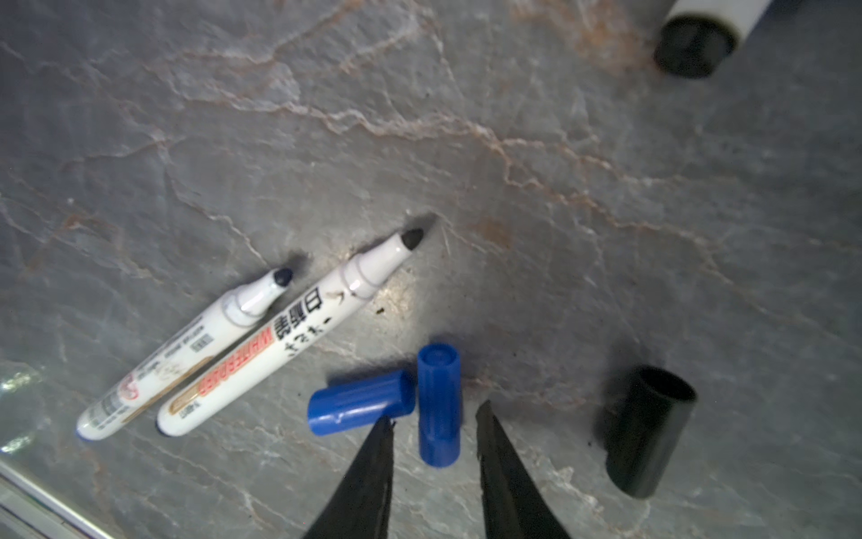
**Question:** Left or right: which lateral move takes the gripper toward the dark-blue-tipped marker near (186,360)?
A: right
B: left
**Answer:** B

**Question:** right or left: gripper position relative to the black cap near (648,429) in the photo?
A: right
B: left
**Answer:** B

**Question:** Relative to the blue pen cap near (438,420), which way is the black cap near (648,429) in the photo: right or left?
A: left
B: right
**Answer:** B

